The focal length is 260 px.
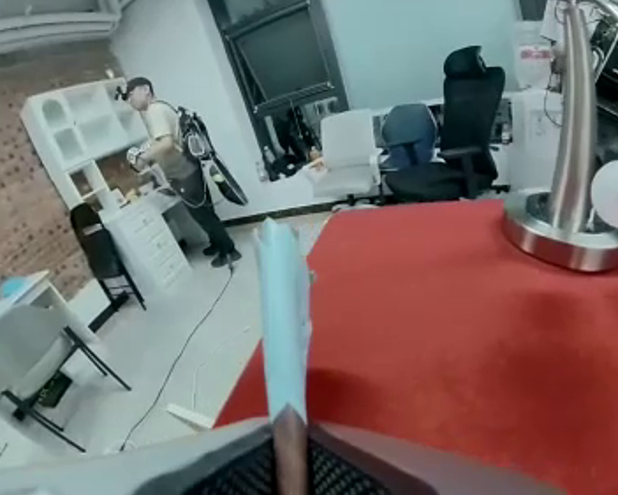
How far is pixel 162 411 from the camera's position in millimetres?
1027

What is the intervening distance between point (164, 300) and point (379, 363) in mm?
2201

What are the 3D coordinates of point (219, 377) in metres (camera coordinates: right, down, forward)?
(-0.438, 0.629, 1.150)

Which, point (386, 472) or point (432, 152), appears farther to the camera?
point (432, 152)

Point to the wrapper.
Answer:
(282, 321)

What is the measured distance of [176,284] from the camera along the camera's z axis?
6.943ft

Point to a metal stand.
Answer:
(576, 131)

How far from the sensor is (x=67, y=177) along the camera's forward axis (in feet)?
5.25

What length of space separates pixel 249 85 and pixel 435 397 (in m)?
2.95

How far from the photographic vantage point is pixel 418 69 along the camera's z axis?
6.795ft

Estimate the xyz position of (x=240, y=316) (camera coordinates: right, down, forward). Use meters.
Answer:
(-0.417, 0.412, 1.538)

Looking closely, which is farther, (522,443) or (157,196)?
(157,196)

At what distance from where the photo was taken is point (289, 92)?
8.023ft

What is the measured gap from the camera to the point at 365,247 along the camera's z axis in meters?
0.32

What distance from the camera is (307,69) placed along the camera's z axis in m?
2.30

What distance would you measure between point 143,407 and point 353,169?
7.155 feet

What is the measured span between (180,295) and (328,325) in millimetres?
2061

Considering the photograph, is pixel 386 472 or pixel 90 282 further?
pixel 90 282

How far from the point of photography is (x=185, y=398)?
1075mm
